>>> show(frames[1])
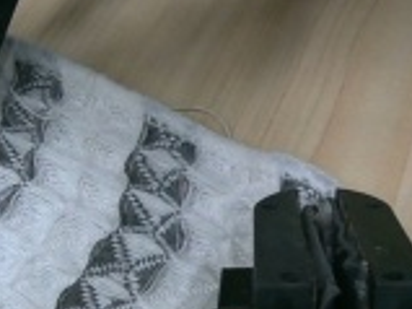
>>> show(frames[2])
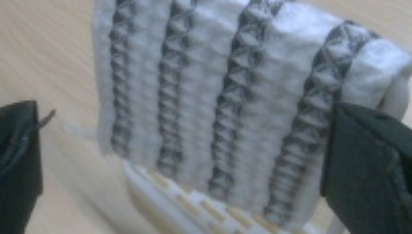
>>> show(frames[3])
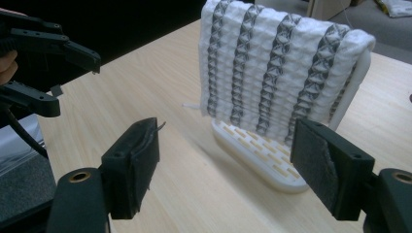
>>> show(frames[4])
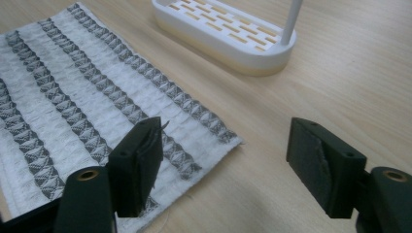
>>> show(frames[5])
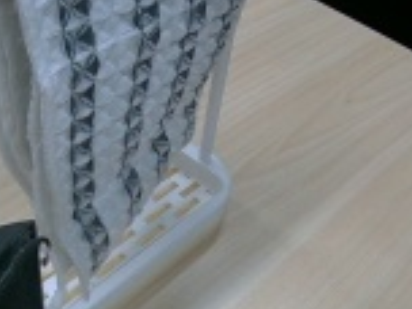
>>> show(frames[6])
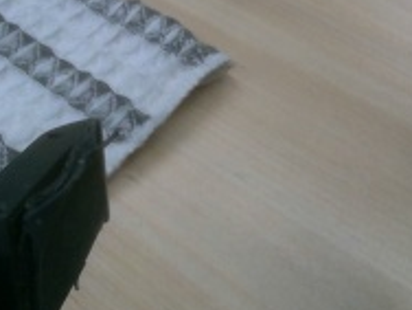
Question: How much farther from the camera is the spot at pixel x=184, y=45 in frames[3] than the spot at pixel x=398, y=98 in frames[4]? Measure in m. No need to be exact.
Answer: 0.36 metres.

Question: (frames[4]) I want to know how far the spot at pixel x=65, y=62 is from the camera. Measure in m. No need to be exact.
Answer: 0.21 metres.

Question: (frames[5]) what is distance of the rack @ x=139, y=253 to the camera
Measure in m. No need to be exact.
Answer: 0.32 metres.

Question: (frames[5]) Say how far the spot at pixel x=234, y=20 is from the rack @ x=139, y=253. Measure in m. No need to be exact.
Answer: 0.13 metres.

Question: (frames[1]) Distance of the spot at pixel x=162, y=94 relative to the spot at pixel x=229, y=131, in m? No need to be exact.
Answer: 0.02 metres.

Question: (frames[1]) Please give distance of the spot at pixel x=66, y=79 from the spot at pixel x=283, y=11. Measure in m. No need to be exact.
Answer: 0.06 metres.

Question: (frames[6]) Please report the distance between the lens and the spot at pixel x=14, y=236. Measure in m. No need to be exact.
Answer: 0.07 metres.

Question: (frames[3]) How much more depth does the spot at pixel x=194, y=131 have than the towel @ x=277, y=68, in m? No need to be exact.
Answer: 0.17 metres.

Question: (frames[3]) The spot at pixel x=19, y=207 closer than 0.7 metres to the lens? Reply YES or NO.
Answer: NO.

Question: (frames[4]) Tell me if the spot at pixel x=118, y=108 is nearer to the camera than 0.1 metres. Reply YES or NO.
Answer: NO.

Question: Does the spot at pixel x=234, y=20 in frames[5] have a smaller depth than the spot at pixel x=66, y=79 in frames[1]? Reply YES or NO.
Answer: NO.

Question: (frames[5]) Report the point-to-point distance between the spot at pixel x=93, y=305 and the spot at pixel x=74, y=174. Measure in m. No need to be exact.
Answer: 0.09 metres.

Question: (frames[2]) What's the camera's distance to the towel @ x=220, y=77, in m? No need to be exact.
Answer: 0.20 metres.

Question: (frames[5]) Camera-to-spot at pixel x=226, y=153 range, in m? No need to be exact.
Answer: 0.42 metres.

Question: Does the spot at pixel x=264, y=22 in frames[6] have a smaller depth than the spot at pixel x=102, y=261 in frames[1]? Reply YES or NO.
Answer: NO.

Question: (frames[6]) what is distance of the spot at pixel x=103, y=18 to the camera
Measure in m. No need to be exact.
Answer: 0.18 metres.

